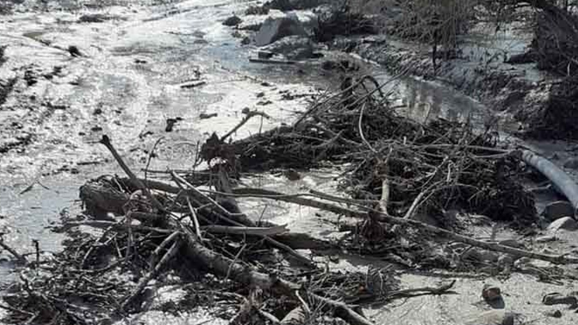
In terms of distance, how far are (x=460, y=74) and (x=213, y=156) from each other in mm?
7986

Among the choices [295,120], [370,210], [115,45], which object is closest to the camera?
[370,210]

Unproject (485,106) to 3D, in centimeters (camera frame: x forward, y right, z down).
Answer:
(1245, 301, -86)

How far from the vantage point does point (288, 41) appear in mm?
18622

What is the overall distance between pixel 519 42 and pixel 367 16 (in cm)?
450

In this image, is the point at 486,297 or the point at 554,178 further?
the point at 554,178

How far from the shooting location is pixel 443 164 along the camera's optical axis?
717 centimetres

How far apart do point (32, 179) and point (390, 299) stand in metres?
4.29

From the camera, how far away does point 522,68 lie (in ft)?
42.2

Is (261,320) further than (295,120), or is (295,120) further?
(295,120)

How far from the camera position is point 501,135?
10.5 meters

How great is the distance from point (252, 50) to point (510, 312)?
47.3 feet

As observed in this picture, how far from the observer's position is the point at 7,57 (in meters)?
14.8

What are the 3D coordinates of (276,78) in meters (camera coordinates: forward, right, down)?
(15.18, -0.23, -1.55)

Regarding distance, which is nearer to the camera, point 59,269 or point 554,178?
point 59,269

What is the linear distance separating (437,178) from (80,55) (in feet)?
36.5

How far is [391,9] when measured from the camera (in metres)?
14.9

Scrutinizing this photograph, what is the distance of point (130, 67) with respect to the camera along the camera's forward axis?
15.7 m

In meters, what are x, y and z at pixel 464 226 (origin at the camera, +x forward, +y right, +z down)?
(6.92, 1.49, 0.54)

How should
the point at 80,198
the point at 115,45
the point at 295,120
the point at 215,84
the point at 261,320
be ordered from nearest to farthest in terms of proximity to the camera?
the point at 261,320, the point at 80,198, the point at 295,120, the point at 215,84, the point at 115,45

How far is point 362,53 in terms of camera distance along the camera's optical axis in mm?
17708

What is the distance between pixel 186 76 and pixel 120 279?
9.82m

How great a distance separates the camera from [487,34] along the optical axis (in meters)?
13.3
